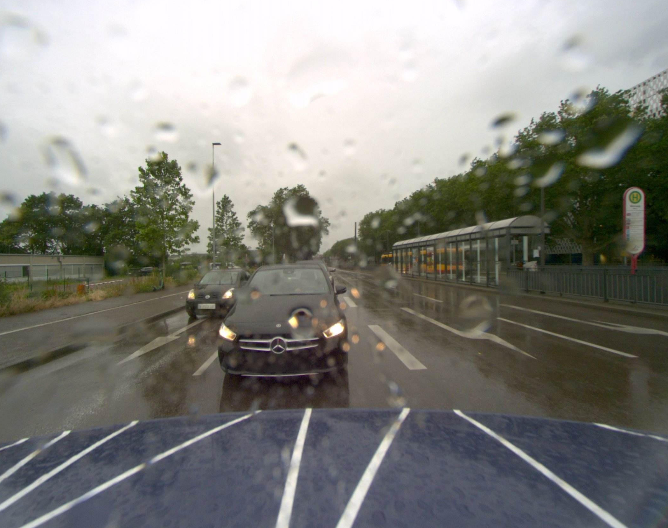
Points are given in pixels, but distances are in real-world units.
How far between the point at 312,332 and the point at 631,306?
907 cm

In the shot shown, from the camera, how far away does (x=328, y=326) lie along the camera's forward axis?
381cm

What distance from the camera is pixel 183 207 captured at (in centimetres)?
1884

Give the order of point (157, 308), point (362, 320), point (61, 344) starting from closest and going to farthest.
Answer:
point (61, 344) < point (362, 320) < point (157, 308)

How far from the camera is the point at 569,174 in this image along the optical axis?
29659 millimetres

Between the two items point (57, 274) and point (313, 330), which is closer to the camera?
point (313, 330)

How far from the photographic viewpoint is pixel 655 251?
42849 millimetres

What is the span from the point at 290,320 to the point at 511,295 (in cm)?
1093

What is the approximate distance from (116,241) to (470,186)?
59.2m

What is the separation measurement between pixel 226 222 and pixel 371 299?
73.7 feet

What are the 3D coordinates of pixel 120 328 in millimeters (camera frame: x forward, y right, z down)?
(7099, -5597, 1679)

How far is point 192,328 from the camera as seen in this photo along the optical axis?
24.8ft

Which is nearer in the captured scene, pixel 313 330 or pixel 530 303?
pixel 313 330

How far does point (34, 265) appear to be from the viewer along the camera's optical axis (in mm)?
37599

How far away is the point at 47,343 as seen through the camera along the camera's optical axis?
221 inches

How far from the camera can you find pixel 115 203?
175ft

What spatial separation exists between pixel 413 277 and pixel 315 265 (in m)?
13.2

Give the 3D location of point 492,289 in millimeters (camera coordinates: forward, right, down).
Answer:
(13915, 7118, 1164)

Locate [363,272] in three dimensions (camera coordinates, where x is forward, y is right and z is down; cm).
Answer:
(4115, 385, 116)

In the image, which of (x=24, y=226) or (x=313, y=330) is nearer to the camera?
(x=313, y=330)

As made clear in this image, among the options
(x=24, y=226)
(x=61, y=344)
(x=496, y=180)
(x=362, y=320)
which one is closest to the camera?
(x=61, y=344)

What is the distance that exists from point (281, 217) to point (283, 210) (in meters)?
1.38

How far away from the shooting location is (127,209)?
5373cm
